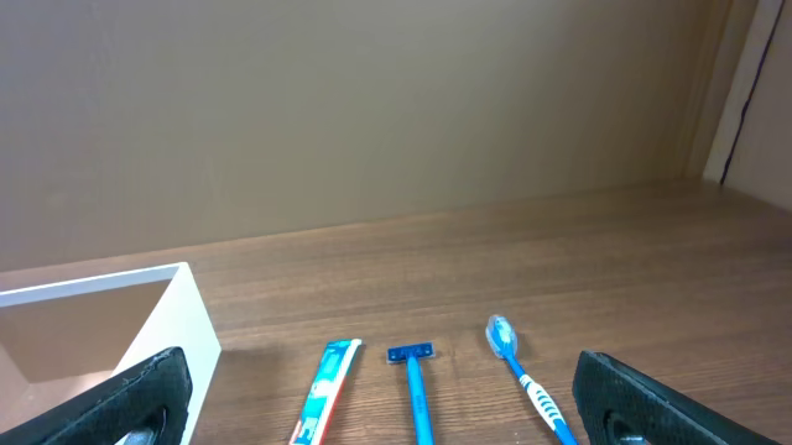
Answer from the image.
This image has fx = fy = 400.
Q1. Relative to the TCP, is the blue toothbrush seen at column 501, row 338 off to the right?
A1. yep

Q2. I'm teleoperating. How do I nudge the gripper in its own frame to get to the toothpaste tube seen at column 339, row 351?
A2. left 48 millimeters; down 182 millimeters; forward 204 millimeters

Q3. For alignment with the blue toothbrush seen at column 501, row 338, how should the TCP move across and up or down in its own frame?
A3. right 92 millimeters; down 161 millimeters

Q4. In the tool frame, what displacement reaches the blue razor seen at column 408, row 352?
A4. right 13 millimeters; down 180 millimeters; forward 200 millimeters

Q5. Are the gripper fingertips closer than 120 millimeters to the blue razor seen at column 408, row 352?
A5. nope

